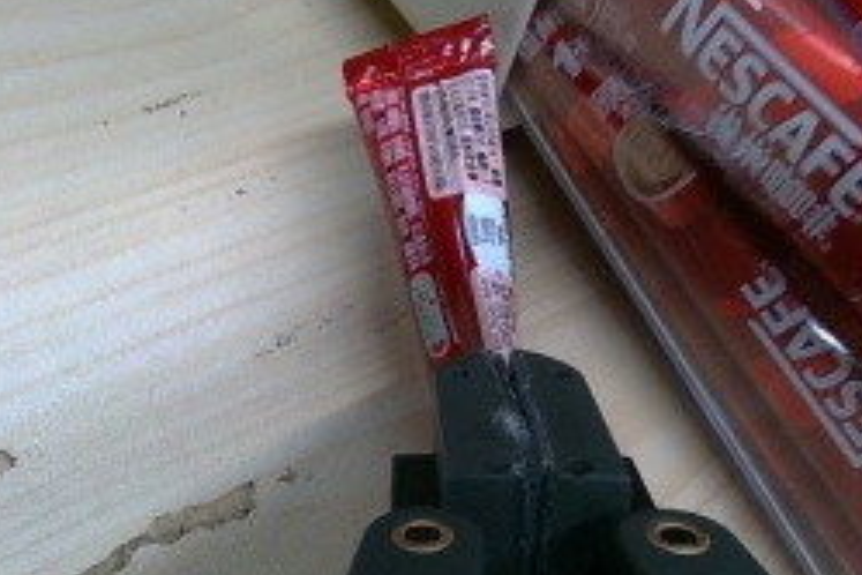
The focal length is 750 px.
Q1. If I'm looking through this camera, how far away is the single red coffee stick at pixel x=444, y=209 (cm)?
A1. 10.2 centimeters.

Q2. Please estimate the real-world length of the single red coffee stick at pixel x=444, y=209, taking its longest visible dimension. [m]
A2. 0.044 meters end to end.

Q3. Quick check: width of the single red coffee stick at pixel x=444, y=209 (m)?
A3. 0.017 meters or so.

